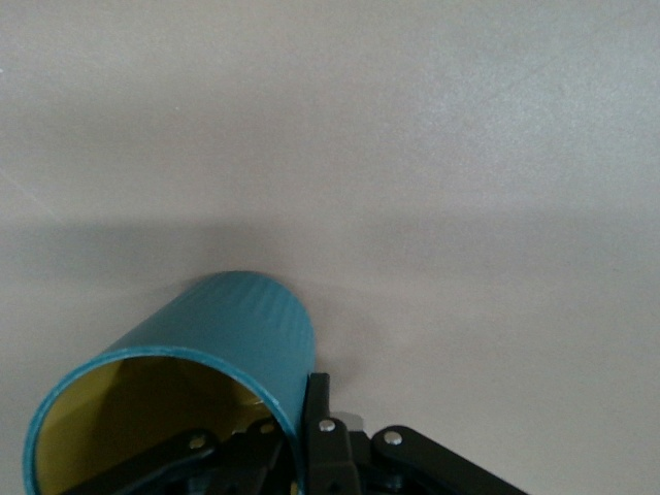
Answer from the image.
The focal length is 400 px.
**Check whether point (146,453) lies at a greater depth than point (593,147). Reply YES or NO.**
NO

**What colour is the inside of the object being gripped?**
Yellow

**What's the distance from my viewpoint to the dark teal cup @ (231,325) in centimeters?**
13

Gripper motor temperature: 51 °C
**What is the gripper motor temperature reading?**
51 °C

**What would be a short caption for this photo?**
Gripper holding a cup by its rim

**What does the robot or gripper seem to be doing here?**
Picking up or moving a cup

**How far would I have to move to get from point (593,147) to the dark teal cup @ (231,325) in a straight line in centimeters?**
18

